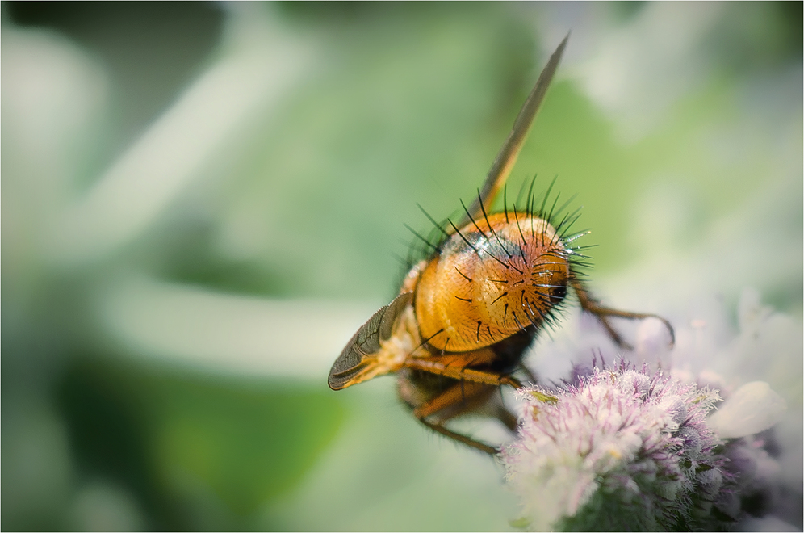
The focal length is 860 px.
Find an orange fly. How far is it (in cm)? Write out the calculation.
Location: (477, 300)
Opposite edges: (412, 410), (567, 35)
Apparent size = sqrt((567 - 412)^2 + (410 - 35)^2) = 406 px
Physical size: about 1.5 cm
Depth = focal length * physical size / apparent size = 860 * 1.5 / 406 = 3.2 cm
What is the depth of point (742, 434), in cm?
3.2
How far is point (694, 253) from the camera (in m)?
0.045
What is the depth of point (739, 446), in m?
0.032
